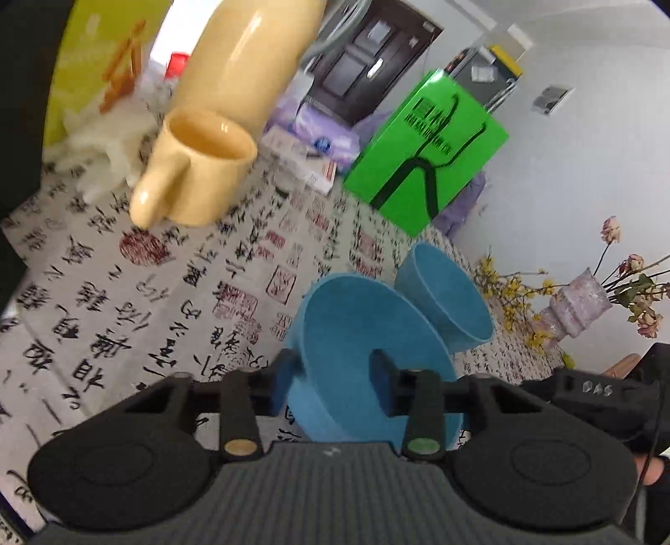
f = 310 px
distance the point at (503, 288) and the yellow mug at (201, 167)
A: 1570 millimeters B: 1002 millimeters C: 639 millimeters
C
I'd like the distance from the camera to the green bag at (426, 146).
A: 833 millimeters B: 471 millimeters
B
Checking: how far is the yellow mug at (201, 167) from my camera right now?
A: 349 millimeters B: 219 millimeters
B
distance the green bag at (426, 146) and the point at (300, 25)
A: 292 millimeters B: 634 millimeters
A
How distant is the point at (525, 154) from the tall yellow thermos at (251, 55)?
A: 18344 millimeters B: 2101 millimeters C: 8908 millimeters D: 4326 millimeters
B
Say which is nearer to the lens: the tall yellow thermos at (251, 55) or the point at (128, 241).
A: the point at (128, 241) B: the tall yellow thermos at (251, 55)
A
